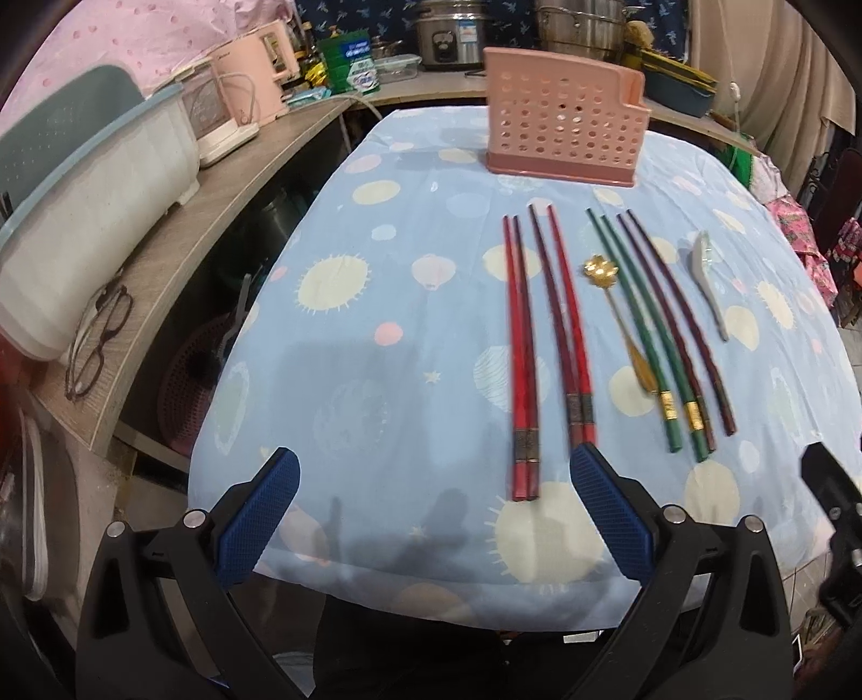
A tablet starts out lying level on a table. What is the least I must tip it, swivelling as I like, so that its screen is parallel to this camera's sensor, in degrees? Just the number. 33
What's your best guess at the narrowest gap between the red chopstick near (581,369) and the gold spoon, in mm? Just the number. 12
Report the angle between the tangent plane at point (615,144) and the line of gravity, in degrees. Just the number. 2
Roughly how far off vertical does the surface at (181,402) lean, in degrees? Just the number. 13
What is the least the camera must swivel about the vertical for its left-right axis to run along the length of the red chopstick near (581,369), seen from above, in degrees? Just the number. 84
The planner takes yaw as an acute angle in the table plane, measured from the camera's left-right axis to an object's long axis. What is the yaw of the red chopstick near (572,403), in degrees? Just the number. 87
